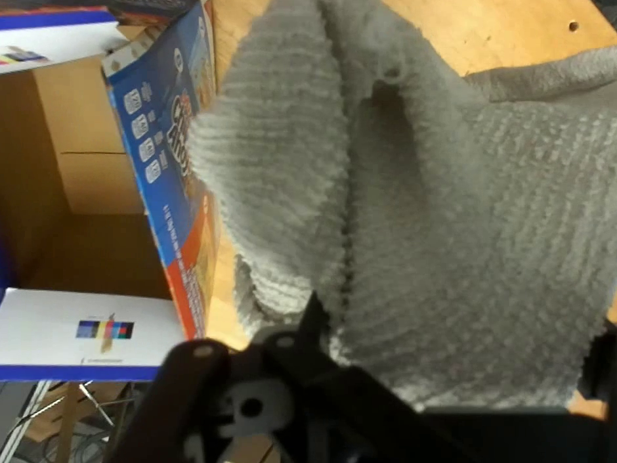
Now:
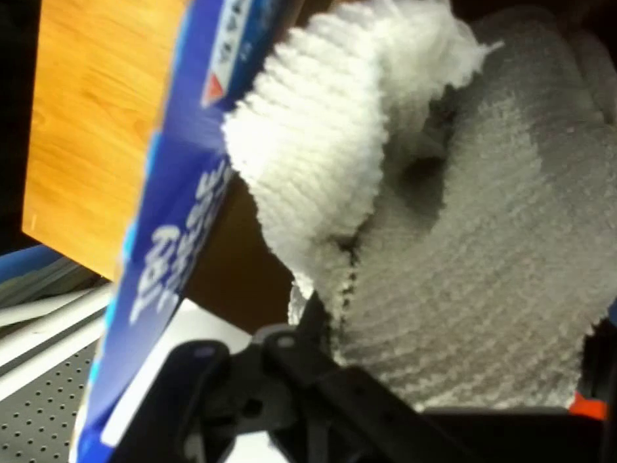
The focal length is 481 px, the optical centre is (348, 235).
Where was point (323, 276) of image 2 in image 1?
moved
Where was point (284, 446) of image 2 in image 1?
on the gripper
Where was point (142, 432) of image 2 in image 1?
on the gripper
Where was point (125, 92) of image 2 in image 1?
out of view
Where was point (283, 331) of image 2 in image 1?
on the gripper
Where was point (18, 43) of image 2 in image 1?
out of view
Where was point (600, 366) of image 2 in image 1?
on the gripper
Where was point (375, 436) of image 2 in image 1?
on the gripper
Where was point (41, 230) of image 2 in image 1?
out of view
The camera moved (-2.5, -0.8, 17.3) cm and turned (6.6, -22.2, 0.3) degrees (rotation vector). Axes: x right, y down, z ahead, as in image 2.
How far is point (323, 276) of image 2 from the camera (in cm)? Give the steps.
Match in image 1: it moved, so can't triangulate
Estimated depth ≈ 14.7 cm
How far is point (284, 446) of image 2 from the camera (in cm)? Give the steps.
Match in image 1: it moves with the camera, so can't triangulate
Estimated depth ≈ 11.3 cm
